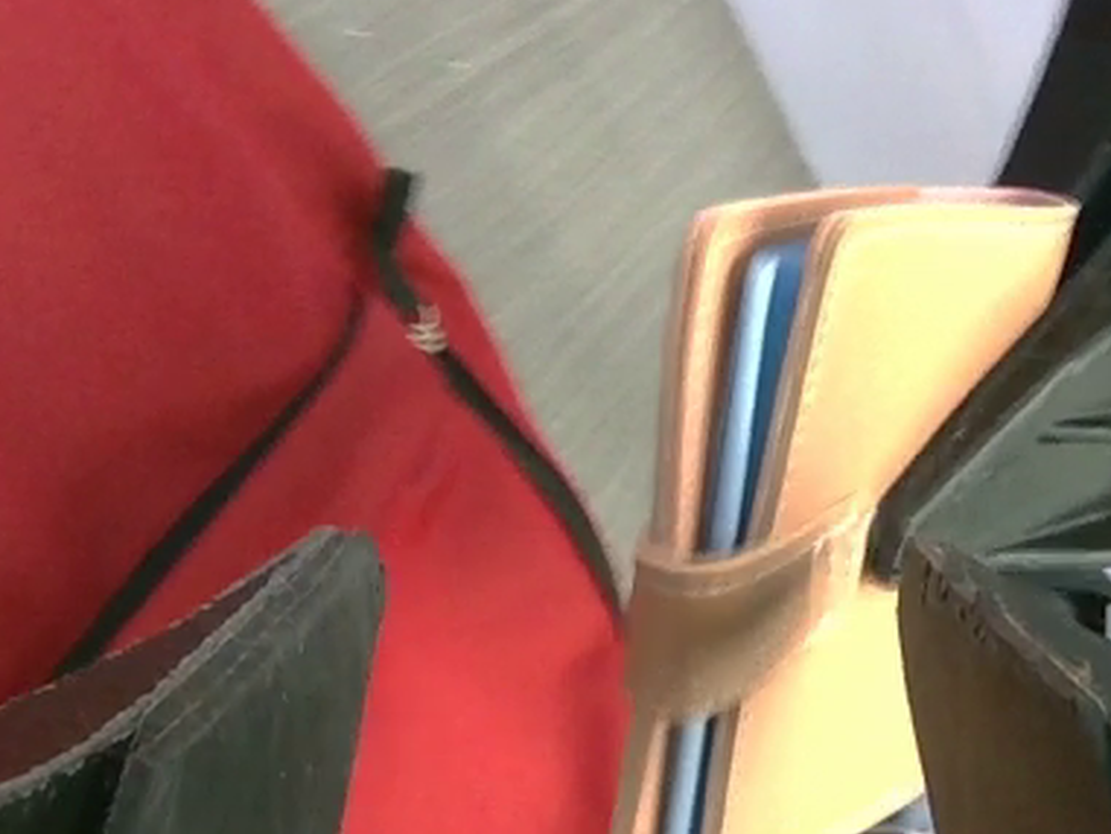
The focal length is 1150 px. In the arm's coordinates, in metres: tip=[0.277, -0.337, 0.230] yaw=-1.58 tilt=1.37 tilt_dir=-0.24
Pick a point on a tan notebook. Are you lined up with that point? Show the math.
Tan notebook: at (765, 640)
Where the gripper would land if lowered straight down: (636, 554)
Offset right in the image ≈ 0.012 m
Offset up in the image ≈ -0.011 m
Image right, in the arm's axes = (cos(yaw), sin(yaw)) = (cos(-1.58), sin(-1.58)) = (-0.009, -1.000)
Image up, in the arm's axes = (-sin(yaw), cos(yaw)) = (1.000, -0.009)
Move = offset right * image right + offset up * image up = 0.012 * (-0.009, -1.000) + (-0.011) * (1.000, -0.009) = (-0.011, -0.012) m
New position = tip + move = (0.277, -0.337) + (-0.011, -0.012) = (0.266, -0.349) m
Length of the move = sqrt((-0.011)^2 + (-0.012)^2) = 0.016 m
Lined up (within 0.02 m)? 0.016 < 0.02, so yes
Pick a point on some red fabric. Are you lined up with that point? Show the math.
Red fabric: at (53, 205)
Where the gripper would land if lowered straight down: (636, 554)
Offset right in the image ≈ -0.041 m
Offset up in the image ≈ 0.082 m
Image right, in the arm's axes = (cos(yaw), sin(yaw)) = (cos(-1.58), sin(-1.58)) = (-0.009, -1.000)
Image up, in the arm's axes = (-sin(yaw), cos(yaw)) = (1.000, -0.009)
Move = offset right * image right + offset up * image up = -0.041 * (-0.009, -1.000) + 0.082 * (1.000, -0.009) = (0.082, 0.040) m
New position = tip + move = (0.277, -0.337) + (0.082, 0.040) = (0.359, -0.297) m
Length of the move = sqrt(0.082^2 + 0.040^2) = 0.091 m
Lined up (within 0.02 m)? 0.091 >= 0.02, so no
